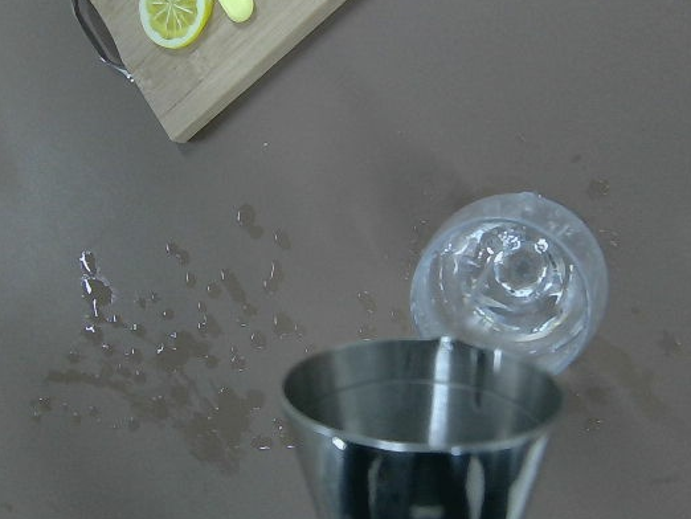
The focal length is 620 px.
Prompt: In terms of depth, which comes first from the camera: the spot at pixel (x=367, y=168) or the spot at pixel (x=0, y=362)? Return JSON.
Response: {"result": "spot at pixel (x=367, y=168)"}

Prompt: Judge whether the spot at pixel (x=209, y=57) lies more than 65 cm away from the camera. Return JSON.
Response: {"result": false}

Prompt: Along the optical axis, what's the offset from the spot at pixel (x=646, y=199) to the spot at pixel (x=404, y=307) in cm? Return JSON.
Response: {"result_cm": 6.4}

